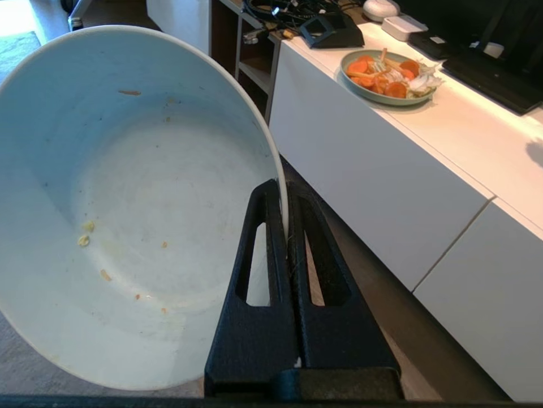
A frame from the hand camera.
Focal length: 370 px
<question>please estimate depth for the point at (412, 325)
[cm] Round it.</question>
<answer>approximately 88 cm</answer>
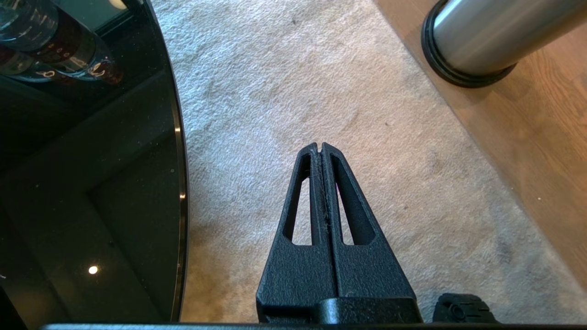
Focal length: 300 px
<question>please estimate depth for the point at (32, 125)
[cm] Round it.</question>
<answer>approximately 23 cm</answer>
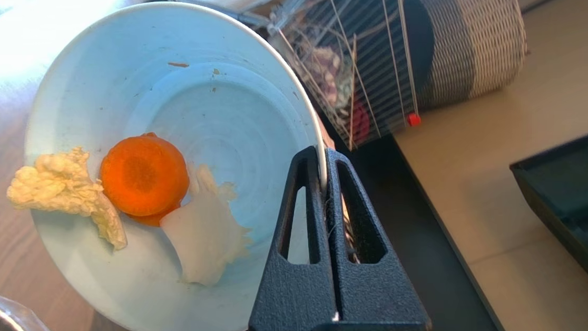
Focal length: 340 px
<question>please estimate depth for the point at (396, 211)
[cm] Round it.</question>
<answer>approximately 96 cm</answer>
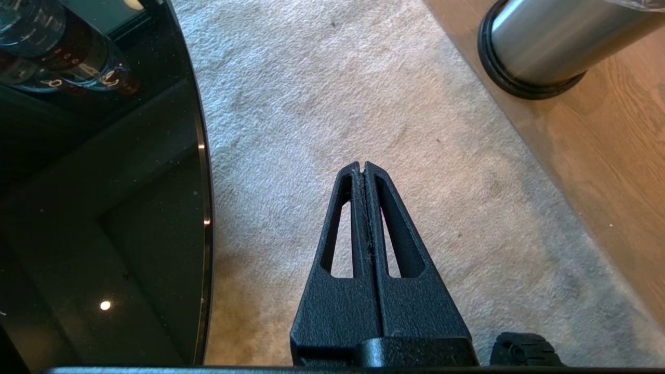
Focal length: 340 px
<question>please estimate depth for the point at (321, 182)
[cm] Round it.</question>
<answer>approximately 66 cm</answer>
